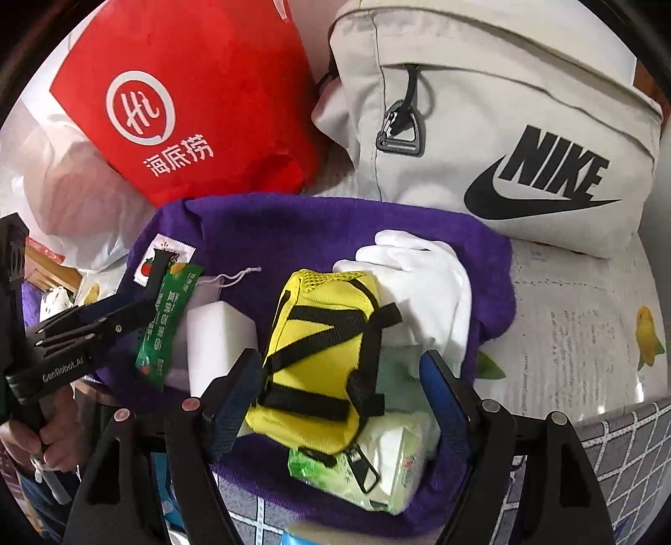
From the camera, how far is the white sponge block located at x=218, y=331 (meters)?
I'd estimate 0.135 meters.
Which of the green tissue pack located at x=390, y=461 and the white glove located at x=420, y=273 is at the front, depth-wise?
The closer one is the green tissue pack.
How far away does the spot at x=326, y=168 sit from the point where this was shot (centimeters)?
Estimated at 25.5 centimeters.
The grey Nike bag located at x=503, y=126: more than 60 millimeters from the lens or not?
Yes
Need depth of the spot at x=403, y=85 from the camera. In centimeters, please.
I'd estimate 12.6 centimeters.
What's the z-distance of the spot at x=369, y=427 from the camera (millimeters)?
About 109 millimeters from the camera.
